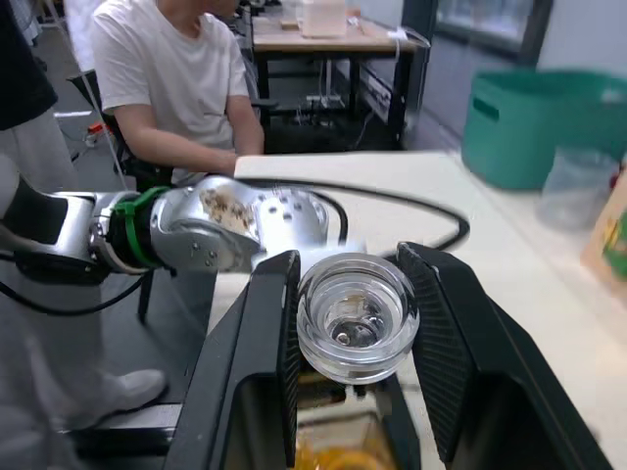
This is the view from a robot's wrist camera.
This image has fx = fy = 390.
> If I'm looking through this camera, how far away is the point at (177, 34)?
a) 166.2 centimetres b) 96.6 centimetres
b)
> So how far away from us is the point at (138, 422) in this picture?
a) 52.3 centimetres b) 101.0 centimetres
b)
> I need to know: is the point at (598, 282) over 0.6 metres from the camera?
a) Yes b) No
b)
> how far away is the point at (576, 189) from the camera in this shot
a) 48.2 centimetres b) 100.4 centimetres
a)
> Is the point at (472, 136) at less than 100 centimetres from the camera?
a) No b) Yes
b)
